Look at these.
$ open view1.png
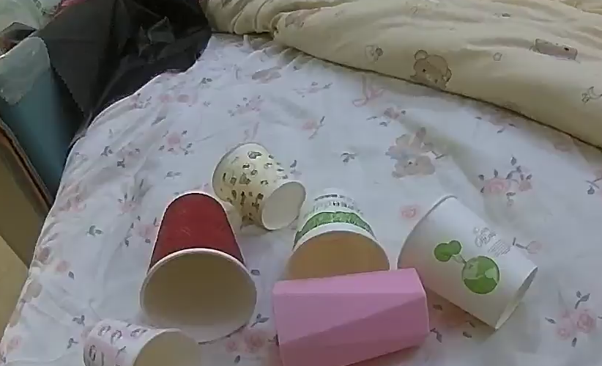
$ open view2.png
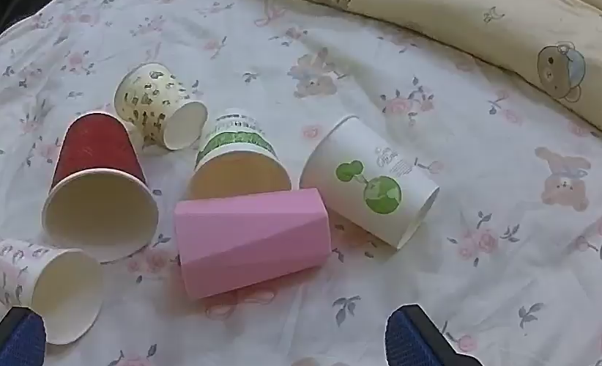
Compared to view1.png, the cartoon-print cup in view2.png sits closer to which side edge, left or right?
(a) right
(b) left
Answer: b
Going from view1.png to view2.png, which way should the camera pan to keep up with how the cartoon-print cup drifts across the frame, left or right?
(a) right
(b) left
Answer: b
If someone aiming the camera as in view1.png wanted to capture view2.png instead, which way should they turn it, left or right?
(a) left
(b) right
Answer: b
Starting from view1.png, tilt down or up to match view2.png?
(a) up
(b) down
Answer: b
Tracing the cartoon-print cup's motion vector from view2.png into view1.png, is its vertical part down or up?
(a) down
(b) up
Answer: a
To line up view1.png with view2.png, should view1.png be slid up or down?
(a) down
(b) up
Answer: b
